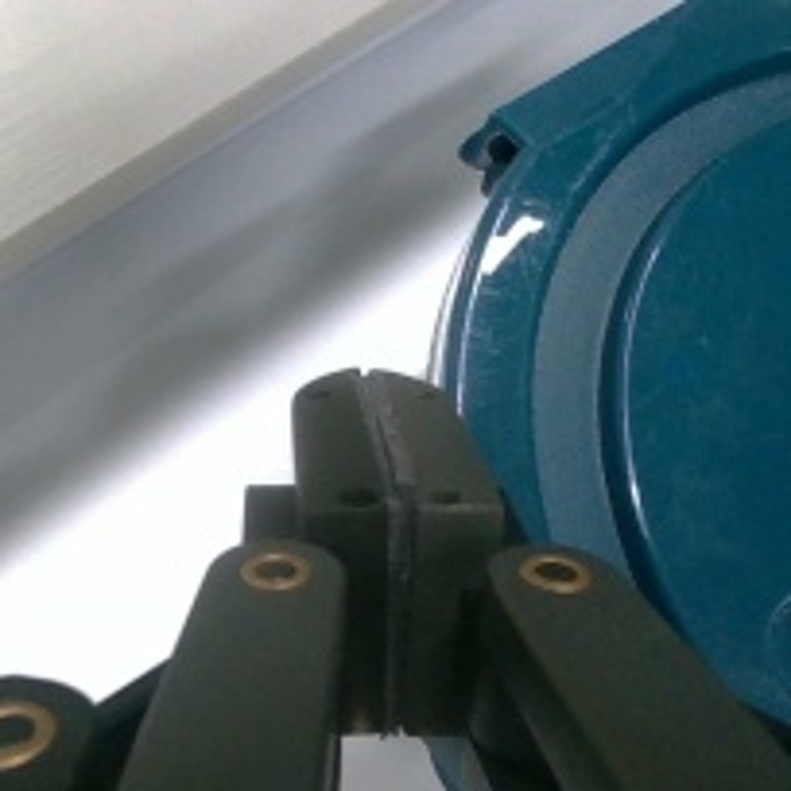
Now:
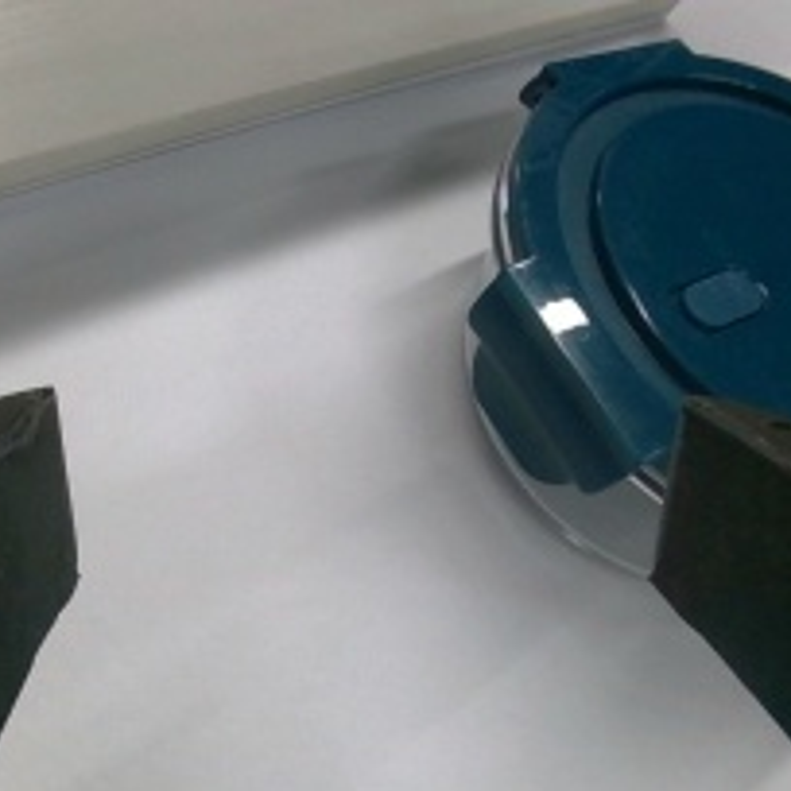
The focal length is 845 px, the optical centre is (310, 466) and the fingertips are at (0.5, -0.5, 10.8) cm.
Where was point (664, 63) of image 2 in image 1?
[730, 40]
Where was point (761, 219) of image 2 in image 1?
out of view
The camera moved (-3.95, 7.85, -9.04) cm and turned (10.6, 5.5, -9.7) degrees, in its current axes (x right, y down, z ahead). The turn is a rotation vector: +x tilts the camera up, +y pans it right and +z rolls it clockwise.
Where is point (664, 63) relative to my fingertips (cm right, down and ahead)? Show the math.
Match in image 1: (730, 40)
Lens distortion: small
Corrected for the turn = (730, 40) rotated by (-10.6, -5.5, 9.7) degrees = (657, 294)
Disparity in y = 294 - 63 = 231 px
Pixels from centre = 294 - 466 = -172 px
Depth = (focal length * move down - pixels from centre * move ahead) / disparity = (845 * 7.85 - (-172) * (-9.04)) / 231 = (6633.25 - 1554.88) / 231 = 5078.37 / 231 = 22.0 cm
Right of the camera = (x - centre x) * depth / focal length = (664 - 310) * 22.0 / 845 = 9.2 cm
Down from the camera = (y - centre y) * depth / focal length = (63 - 466) * 22.0 / 845 = -10.5 cm
Offset = (right, down, depth) - fingertips = (9.2, -10.5, 22.0) - (0.5, -0.5, 10.8) = (8.7, -10.0, 11.2) cm
Would closing now pinch that exact spot? no
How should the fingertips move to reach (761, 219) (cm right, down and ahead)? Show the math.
Match in image 1: out of view, so can't triangulate
Estimated depth ~ 20.0 cm
Right of the camera = (x - centre x) * depth / focal length = (761 - 310) * 20.0 / 845 = 10.7 cm
Down from the camera = (y - centre y) * depth / focal length = (219 - 466) * 20.0 / 845 = -5.8 cm
Offset = (right, down, depth) - fingertips = (10.7, -5.8, 20.0) - (0.5, -0.5, 10.8) = (10.2, -5.3, 9.2) cm
Would closing now pinch that exact spot? no
